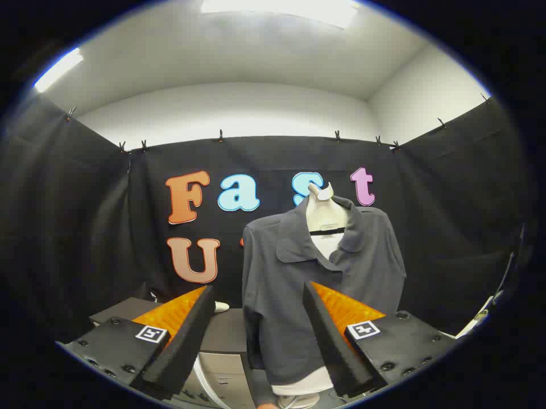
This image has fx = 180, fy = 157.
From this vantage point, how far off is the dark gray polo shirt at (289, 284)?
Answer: roughly 0.385 m
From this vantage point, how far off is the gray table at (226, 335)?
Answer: roughly 0.407 m
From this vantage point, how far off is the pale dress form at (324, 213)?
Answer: roughly 0.462 m
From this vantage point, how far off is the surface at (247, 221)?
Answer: roughly 1.042 m
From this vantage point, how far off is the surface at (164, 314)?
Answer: roughly 0.079 m
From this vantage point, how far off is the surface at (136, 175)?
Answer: roughly 0.918 m
